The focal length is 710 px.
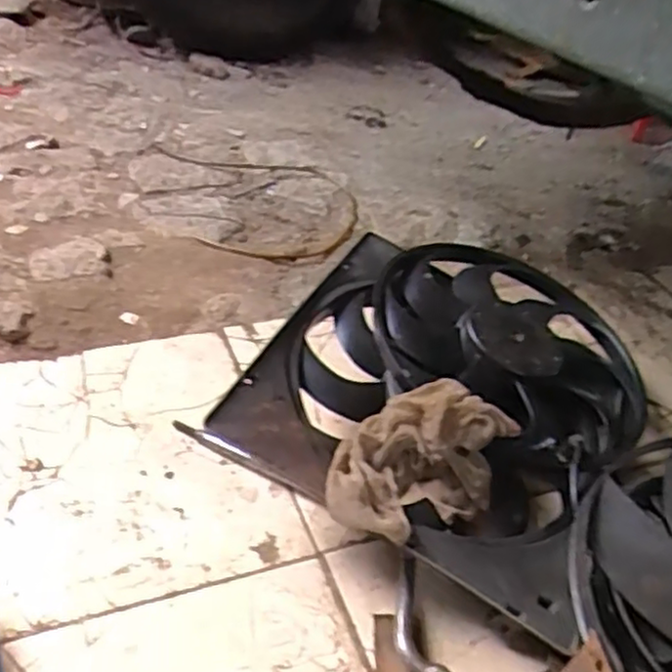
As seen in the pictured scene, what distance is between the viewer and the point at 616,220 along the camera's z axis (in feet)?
4.049

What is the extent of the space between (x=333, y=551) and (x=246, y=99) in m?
1.087

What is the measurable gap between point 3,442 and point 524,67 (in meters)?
1.446

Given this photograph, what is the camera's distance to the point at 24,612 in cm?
66.3

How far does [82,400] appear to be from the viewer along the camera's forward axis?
0.870m

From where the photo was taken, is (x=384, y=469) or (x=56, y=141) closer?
(x=384, y=469)

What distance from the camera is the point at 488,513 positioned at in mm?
778

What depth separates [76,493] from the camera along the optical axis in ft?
2.503

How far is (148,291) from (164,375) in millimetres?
178

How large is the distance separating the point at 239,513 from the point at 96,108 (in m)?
0.995

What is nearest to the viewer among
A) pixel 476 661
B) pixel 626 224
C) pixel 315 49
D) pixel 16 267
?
pixel 476 661

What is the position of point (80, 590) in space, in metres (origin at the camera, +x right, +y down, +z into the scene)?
(-0.247, 0.246, 0.685)

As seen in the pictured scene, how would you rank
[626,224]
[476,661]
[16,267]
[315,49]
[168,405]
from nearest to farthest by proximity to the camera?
1. [476,661]
2. [168,405]
3. [16,267]
4. [626,224]
5. [315,49]

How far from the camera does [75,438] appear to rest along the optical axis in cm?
82.7

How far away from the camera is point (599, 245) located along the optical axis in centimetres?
119.8

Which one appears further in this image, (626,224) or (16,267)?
(626,224)

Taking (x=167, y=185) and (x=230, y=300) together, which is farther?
(x=167, y=185)

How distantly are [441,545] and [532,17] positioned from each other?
1.610ft

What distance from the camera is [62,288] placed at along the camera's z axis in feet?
3.268

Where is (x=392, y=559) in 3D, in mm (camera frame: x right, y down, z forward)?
(60, 237, 750)

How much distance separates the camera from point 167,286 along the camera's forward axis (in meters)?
1.063

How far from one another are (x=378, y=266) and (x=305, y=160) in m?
0.467

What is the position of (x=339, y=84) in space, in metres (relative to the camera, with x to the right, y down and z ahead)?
(0.008, -0.576, 1.619)
